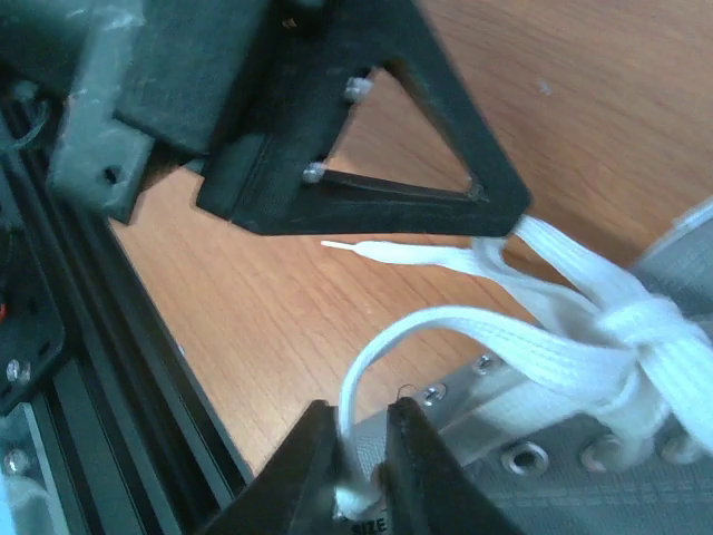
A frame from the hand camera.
I'd like the distance from the camera to the sneaker at <624, 479>. Tell me briefly. Somewhere near 9.2cm.
Distance of the spot at pixel <368, 149> relative to the sneaker at <624, 479>? Answer in a sentence. I'd say 16.4cm.
depth of the spot at pixel <68, 176>
Answer in a sentence. The spot at pixel <68, 176> sits about 7.0cm away.
the spot at pixel <108, 369> vs the spot at pixel <193, 519>, which is further away
Answer in a sentence. The spot at pixel <108, 369> lies farther out.
How far off is the spot at pixel <695, 85> from whoever took this picture? Answer in a sentence. It's about 16.0cm away.
Is the distance from the camera to the spot at pixel <97, 361> smaller than the distance from the camera to the spot at pixel <319, 125>? Nope.
